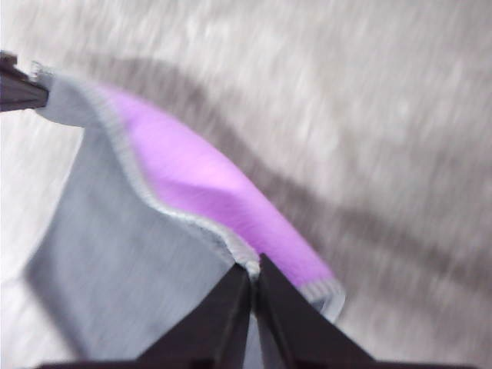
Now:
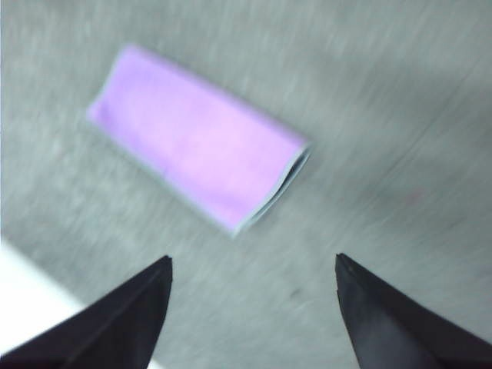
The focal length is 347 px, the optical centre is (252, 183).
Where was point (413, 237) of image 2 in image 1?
out of view
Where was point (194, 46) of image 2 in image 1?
[117, 159]
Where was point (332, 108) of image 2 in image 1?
hidden
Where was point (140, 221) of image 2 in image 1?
out of view
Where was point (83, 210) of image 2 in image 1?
out of view
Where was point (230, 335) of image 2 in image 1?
out of view
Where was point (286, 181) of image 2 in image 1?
out of view
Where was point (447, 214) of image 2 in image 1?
out of view
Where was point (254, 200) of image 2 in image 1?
out of view
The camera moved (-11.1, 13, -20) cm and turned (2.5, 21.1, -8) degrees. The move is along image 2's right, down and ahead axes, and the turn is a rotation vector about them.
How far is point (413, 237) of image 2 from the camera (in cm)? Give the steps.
Match in image 1: out of view, so can't triangulate
Depth by eye ≈ 29.0 cm
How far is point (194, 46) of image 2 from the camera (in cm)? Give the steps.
Match in image 1: (117, 159)
Lens distortion: small
Without the rotation = (117, 159) rotated by (-2.5, -21.1, 8) degrees = (-57, 136)
Shift in x = -57 − 194 = -251 px
Pixels from centre = -57 − 252 = -309 px
Depth = (focal length × move right − pixels from centre × move ahead) ÷ shift = (347 × (-11.1) − (-309) × (-20)) ÷ (-251) = (-3851.7 − 6180) ÷ (-251) = -10031.7 ÷ (-251) = 40.0 cm
